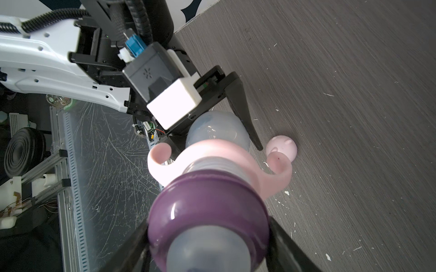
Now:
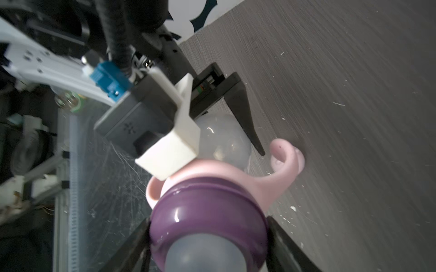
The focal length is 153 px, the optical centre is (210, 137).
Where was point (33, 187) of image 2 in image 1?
[32, 187]
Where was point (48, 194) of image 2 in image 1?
[49, 193]
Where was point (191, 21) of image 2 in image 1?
[183, 10]
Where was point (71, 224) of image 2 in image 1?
[76, 219]
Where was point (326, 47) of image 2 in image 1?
[318, 38]
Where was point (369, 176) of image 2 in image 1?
[353, 160]
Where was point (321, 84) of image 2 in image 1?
[312, 75]
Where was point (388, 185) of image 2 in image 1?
[370, 167]
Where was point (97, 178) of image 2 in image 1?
[98, 175]
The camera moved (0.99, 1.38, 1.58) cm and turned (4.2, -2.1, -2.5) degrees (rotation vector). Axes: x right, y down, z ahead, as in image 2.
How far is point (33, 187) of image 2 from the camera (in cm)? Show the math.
Same point in image 1: (32, 187)
Lens distortion: small
Without the rotation = (32, 187) rotated by (-4.2, 2.1, 2.5) degrees = (38, 190)
Shift in x = 38 − 33 = 5 px, too small to triangulate
Estimated depth ≈ 63.0 cm
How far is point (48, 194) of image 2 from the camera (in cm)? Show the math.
Same point in image 1: (49, 193)
Lens distortion: small
Without the rotation = (49, 193) rotated by (-4.2, 2.1, 2.5) degrees = (54, 197)
Shift in x = 54 − 48 = 6 px, too small to triangulate
Estimated depth ≈ 58.2 cm
